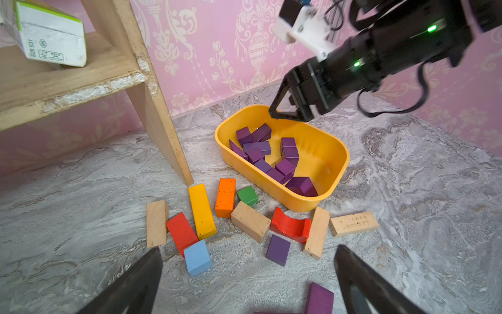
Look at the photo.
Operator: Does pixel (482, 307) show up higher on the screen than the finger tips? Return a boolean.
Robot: False
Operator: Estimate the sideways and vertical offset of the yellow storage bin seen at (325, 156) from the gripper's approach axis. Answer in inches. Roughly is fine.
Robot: Right by 6 inches; down by 3 inches
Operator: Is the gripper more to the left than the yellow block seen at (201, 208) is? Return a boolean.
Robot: False
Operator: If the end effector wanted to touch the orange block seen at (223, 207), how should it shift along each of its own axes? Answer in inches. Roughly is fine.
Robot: Left by 2 inches; down by 5 inches; forward by 6 inches
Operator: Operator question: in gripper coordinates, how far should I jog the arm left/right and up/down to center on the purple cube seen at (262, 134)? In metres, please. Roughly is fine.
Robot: Right by 0.03 metres; down by 0.06 metres
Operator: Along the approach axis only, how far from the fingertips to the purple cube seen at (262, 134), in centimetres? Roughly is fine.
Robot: 33 centimetres
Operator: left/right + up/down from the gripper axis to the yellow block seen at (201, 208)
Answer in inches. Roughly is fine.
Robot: Left by 3 inches; down by 5 inches
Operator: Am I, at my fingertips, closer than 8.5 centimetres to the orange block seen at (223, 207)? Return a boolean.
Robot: False
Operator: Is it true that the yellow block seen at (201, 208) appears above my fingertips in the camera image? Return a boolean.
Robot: True
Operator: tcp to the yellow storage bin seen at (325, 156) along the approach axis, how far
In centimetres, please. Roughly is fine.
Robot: 27 centimetres
